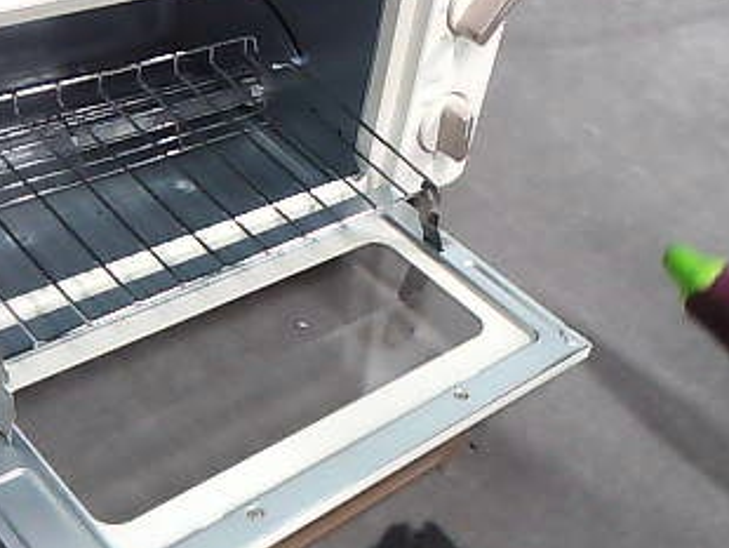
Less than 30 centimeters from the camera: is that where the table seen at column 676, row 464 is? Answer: nope
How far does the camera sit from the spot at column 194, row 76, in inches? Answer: approximately 27.2 inches
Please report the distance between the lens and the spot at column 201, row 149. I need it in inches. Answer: approximately 25.3 inches
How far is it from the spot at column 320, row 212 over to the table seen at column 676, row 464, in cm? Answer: approximately 23.5 centimeters
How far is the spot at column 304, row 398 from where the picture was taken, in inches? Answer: approximately 21.7 inches
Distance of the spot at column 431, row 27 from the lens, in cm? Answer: approximately 55.7 centimeters
